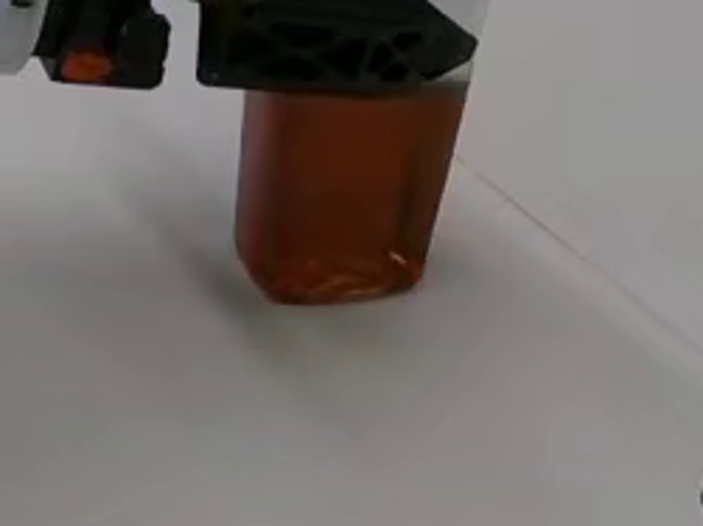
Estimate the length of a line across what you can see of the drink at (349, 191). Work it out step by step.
Actual size: about 5.8 cm
Opposite edges: (239, 191), (443, 191)
Size in the image = 443 - 239 = 204 px
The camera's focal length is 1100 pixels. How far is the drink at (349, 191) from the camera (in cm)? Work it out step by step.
Depth = focal length * actual size / size in the image = 1100 * 5.8 / 204 = 31.3 cm
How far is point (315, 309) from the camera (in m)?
0.322
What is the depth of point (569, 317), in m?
0.329
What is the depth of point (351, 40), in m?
0.255
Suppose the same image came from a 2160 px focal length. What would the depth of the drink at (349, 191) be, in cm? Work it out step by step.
Depth = focal length * actual size / size in the image = 2160 * 5.8 / 204 = 61.4 cm
